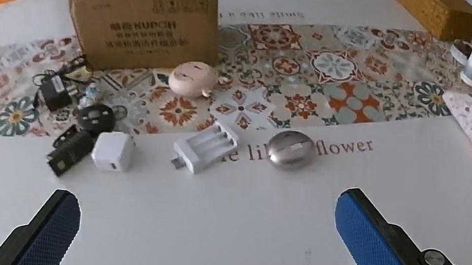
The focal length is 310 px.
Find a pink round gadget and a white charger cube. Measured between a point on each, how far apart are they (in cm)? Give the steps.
Pink round gadget: pixel (192, 78), depth ≈ 44.9 cm
White charger cube: pixel (112, 152), depth ≈ 36.5 cm
Difference in the image plane ≈ 13.4 cm
Depth difference = 44.9 - 36.5 = 8.4 cm
Distance = √(difference in the image plane² + depth difference²) = √(13.4² + 8.4²) = 15.8 cm
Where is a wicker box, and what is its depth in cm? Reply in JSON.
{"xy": [434, 5], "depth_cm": 60.3}
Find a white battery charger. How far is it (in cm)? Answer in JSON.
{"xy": [205, 146], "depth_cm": 39.7}
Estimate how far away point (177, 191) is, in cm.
35.7
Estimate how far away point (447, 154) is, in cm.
37.4
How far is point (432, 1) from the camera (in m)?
0.610
